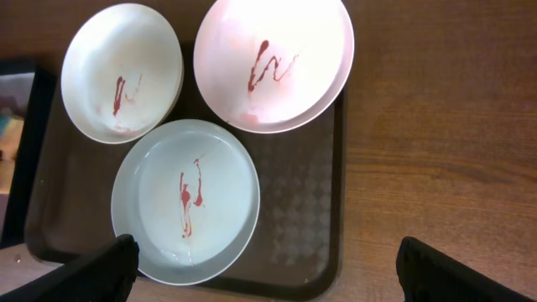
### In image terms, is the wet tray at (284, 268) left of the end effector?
no

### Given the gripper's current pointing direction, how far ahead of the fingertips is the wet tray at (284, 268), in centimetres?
It's 14 centimetres.

